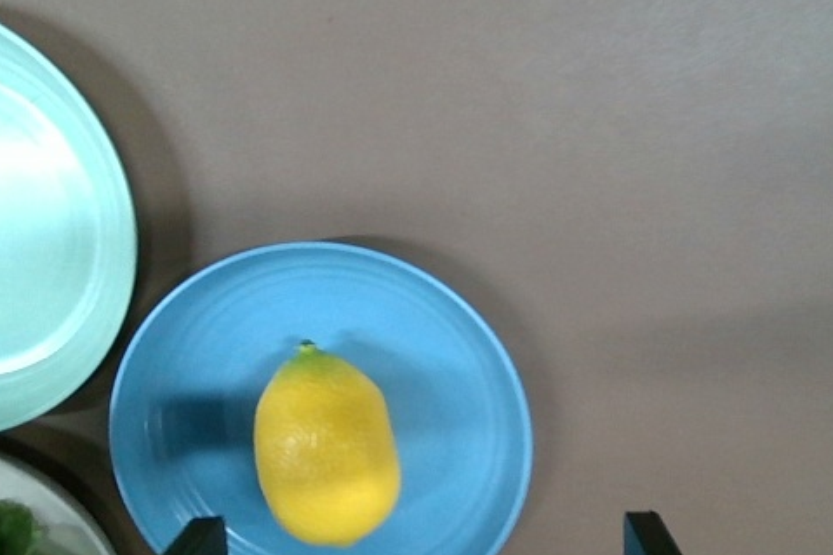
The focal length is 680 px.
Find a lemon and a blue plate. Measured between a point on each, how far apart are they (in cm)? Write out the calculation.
Lemon: pixel (326, 456), depth ~ 27.8 cm
Blue plate: pixel (202, 357), depth ~ 32.4 cm
Offset across the image ~ 7.8 cm
Depth offset = 32.4 - 27.8 = 4.6 cm
Straight-line distance = sqrt(offset across the image**2 + depth offset**2) = sqrt(7.8**2 + 4.6**2) = 9.1 cm
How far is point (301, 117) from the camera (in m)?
0.312
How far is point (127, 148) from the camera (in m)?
0.314
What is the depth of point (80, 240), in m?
0.311
